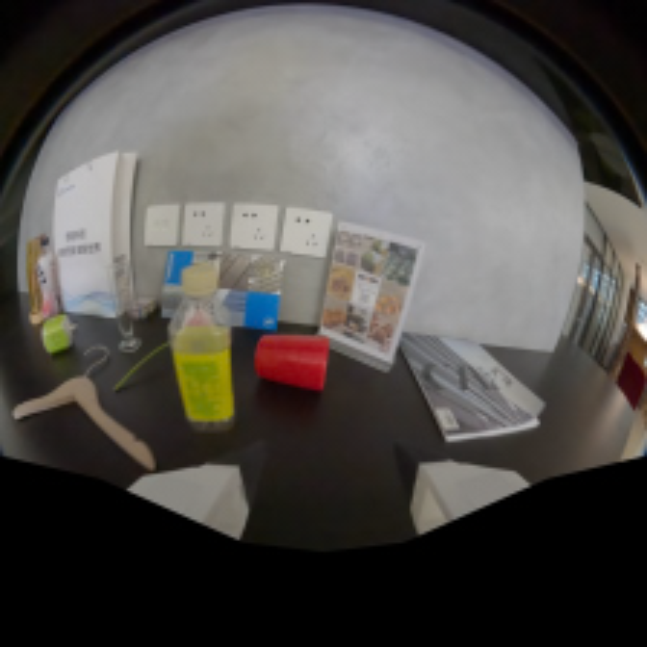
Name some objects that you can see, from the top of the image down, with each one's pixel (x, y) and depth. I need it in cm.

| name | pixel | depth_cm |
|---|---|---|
| white wall socket | [203, 220] | 41.2 |
| white wall socket | [163, 220] | 39.9 |
| white wall socket | [255, 226] | 42.7 |
| white wall socket | [304, 232] | 44.0 |
| clear glass | [119, 275] | 38.5 |
| yellow liquid bottle | [200, 348] | 19.4 |
| red cup | [301, 362] | 31.1 |
| gray magazine | [469, 394] | 35.8 |

